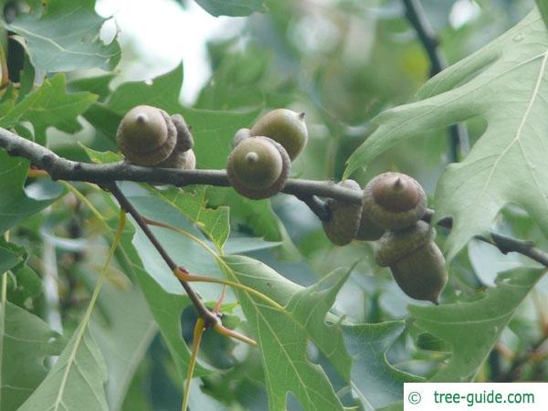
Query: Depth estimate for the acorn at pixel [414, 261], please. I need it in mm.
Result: about 411mm
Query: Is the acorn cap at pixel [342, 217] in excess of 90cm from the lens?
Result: nope
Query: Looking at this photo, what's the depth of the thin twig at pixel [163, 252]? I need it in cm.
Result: about 42.4cm
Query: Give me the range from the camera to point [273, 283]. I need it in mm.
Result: about 429mm
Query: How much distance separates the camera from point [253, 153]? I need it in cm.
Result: about 39.5cm
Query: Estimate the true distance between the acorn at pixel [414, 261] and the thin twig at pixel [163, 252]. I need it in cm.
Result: about 7.1cm
